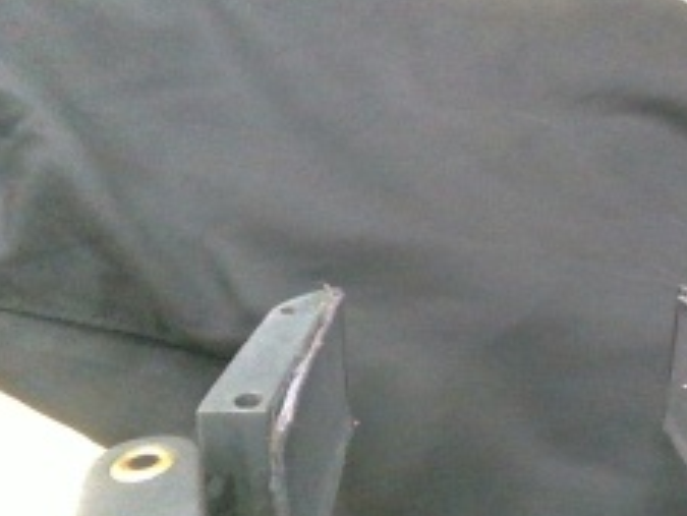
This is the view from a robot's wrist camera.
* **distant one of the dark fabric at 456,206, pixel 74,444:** the dark fabric at 456,206
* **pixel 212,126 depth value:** 23.0 cm
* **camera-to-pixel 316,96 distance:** 23.9 cm
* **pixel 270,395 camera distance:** 7.4 cm
